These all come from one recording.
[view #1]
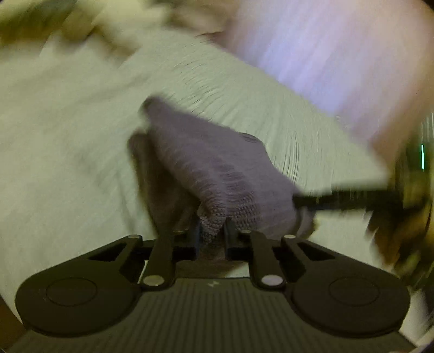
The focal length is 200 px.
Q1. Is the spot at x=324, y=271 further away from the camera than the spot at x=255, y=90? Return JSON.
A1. {"estimate": false}

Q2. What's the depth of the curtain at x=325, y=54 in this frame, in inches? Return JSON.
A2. {"estimate_in": 52.1}

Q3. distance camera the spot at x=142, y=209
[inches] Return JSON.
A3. {"estimate_in": 8.5}

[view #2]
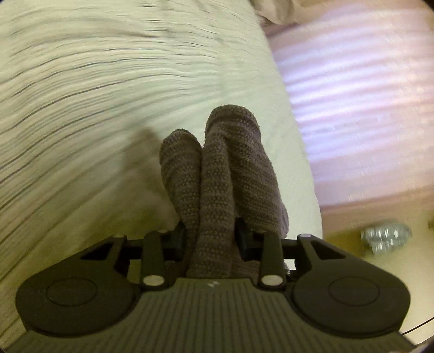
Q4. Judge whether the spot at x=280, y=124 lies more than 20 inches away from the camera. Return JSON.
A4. {"estimate": true}

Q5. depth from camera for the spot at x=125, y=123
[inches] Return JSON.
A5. {"estimate_in": 7.7}

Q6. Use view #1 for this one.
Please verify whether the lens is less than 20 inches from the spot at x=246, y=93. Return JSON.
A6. {"estimate": false}

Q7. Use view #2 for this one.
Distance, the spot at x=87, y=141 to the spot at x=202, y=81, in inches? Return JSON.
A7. {"estimate_in": 10.8}

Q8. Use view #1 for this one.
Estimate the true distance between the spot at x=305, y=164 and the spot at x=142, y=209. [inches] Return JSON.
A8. {"estimate_in": 18.6}

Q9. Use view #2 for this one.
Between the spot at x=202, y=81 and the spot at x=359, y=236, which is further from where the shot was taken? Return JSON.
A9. {"estimate": "spot at x=359, y=236"}

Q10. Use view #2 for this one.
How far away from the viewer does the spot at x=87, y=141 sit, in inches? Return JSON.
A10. {"estimate_in": 6.2}

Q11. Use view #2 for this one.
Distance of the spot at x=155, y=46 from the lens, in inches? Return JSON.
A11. {"estimate_in": 10.3}

